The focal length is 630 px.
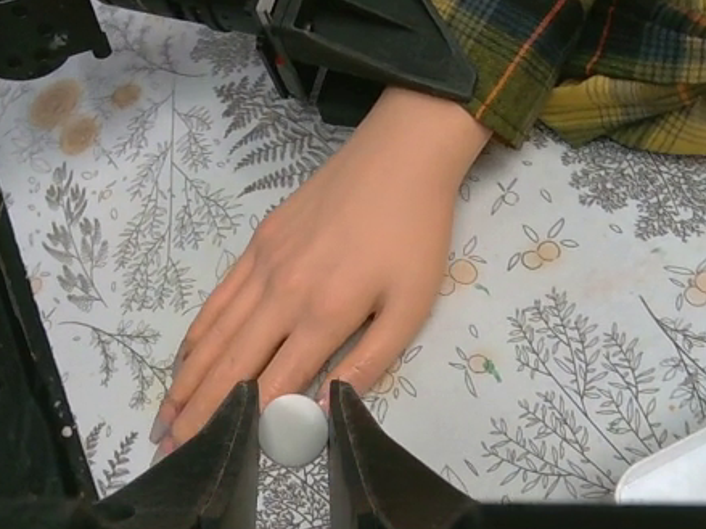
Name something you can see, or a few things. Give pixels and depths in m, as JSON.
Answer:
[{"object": "nails", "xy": [163, 425], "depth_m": 0.280}, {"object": "small white round cap", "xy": [293, 428], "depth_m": 0.130}]

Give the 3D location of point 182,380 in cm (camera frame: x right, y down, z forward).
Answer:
(-7.6, 5.1, 27.3)

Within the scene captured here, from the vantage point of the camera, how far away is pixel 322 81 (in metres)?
0.300

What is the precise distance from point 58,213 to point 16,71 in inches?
3.41

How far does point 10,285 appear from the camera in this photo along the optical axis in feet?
1.164

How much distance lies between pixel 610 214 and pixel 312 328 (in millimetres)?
136

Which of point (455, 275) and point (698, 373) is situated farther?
point (455, 275)

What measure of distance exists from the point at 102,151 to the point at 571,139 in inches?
10.37

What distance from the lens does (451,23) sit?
0.278m

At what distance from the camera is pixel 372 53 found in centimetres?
27.9

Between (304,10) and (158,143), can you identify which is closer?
(304,10)

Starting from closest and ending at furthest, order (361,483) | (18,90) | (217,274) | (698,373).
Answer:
(361,483), (698,373), (217,274), (18,90)

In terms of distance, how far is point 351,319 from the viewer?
258 millimetres

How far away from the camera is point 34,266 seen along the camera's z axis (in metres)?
0.351

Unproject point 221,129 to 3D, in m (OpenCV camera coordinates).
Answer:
(-0.075, -0.076, 0.361)

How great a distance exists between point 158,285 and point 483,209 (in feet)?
0.544

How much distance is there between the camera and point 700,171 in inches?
10.97

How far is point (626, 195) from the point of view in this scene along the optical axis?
0.282 m
